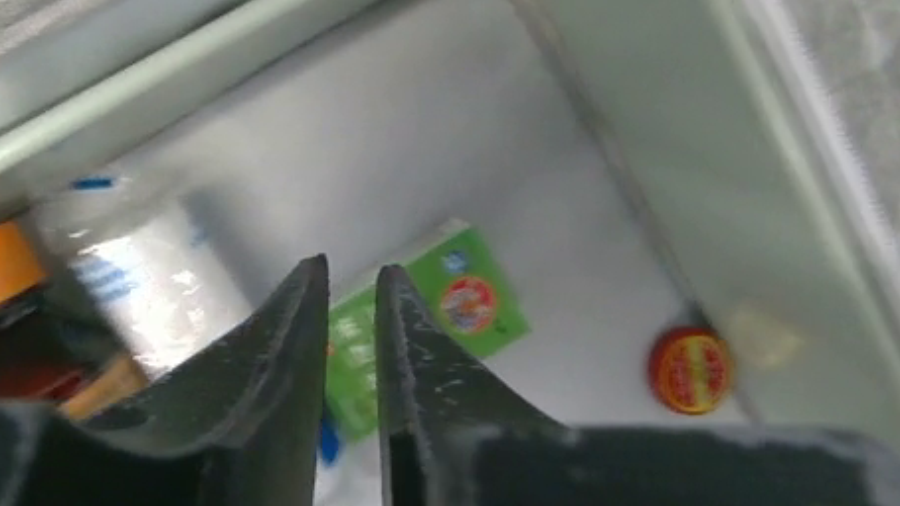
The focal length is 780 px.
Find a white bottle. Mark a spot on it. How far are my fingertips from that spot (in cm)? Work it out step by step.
Where the fingertips would meet: at (352, 279), depth: about 14.9 cm
White bottle: at (145, 261), depth: about 17.2 cm
Forward = object depth - fingertip depth = 17.2 - 14.9 = 2.3 cm
Right of the fingertips: about -4.7 cm
Down from the fingertips: about -0.1 cm
Straight-line distance = sqrt(forward^2 + right^2 + down^2) = sqrt(2.3^2 + (-4.7)^2 + (-0.1)^2) = 5.2 cm
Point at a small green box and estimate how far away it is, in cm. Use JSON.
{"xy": [467, 291], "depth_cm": 20.5}
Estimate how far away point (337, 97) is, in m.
0.214
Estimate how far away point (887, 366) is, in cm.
17.0
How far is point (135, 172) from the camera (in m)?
0.196
